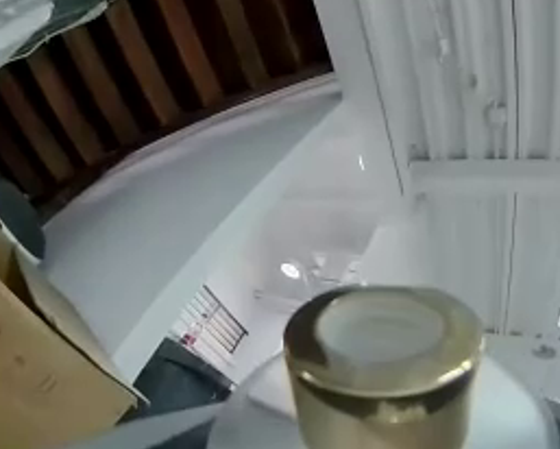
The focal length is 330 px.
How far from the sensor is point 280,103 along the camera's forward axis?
7.016 feet

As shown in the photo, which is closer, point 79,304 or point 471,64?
point 79,304

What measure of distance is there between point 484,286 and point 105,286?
267.5cm

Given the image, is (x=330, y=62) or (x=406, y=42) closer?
(x=406, y=42)

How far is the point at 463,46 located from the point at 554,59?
0.48m

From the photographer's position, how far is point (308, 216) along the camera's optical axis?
7.27 metres

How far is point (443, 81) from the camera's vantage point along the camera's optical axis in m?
1.59

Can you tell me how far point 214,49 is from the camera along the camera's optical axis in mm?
1795

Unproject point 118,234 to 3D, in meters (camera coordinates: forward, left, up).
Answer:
(1.444, 0.697, -0.036)

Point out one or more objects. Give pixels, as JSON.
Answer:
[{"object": "gold cap", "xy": [382, 375]}]

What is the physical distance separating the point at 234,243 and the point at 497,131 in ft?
5.10

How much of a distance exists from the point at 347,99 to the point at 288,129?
38.9cm

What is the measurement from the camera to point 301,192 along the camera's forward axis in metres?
7.11

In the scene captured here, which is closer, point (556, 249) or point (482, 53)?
point (482, 53)

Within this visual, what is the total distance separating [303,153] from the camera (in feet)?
4.75

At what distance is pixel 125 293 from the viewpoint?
103.2 cm

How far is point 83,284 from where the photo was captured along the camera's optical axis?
4.022ft

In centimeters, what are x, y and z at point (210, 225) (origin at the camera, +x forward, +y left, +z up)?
(113.7, 23.3, -0.3)
